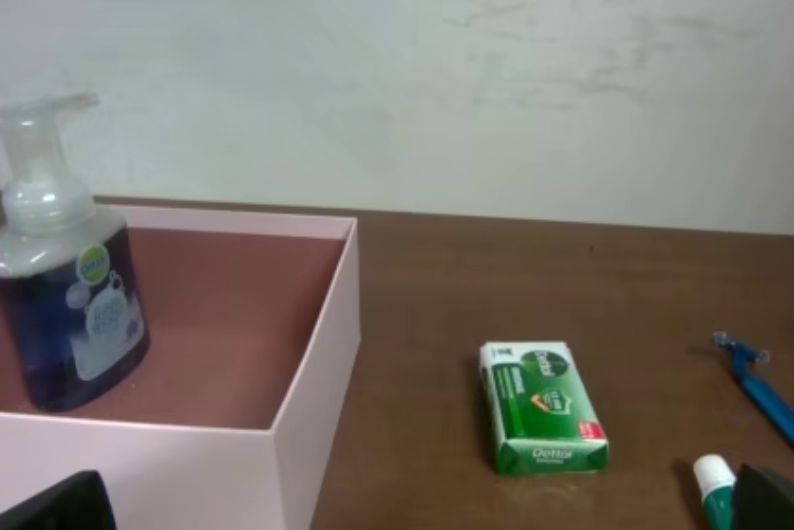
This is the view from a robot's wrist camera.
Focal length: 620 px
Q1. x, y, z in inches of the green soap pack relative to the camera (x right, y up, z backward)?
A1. (2.9, -3.1, -12.4)

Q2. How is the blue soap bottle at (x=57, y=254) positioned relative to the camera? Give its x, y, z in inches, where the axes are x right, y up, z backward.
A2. (-7.2, 0.5, -12.5)

